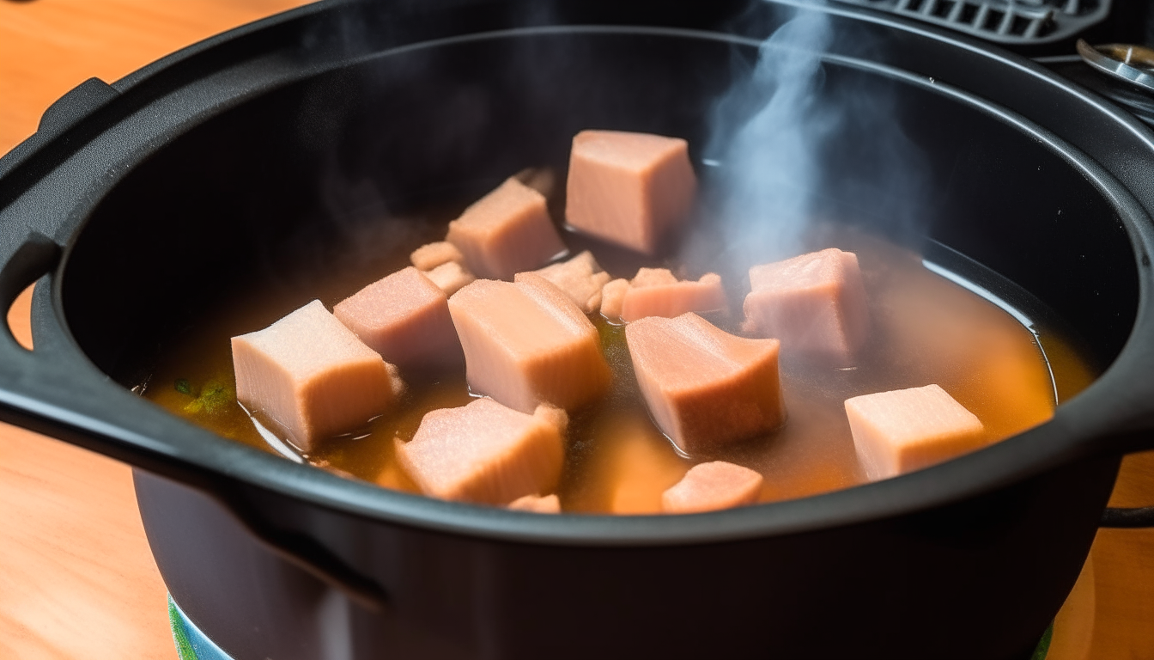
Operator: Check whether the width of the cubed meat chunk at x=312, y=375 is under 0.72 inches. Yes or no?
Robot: No
